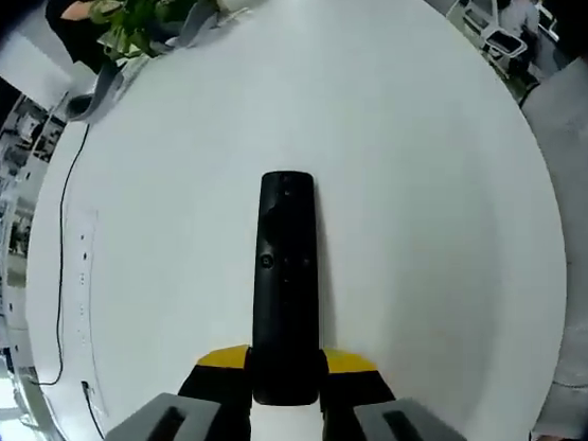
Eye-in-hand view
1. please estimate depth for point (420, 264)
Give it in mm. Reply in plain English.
The estimated depth of point (420, 264) from the camera is 136 mm.
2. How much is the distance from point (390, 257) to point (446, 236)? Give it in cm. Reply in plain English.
The vector from point (390, 257) to point (446, 236) has a length of 4.8 cm.
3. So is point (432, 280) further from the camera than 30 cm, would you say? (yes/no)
No.
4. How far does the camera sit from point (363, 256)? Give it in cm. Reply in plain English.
The camera sees point (363, 256) at a depth of 14.6 cm.
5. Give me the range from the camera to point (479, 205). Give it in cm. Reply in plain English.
The estimated depth of point (479, 205) from the camera is 13.6 cm.
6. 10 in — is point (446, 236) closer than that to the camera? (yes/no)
Yes.
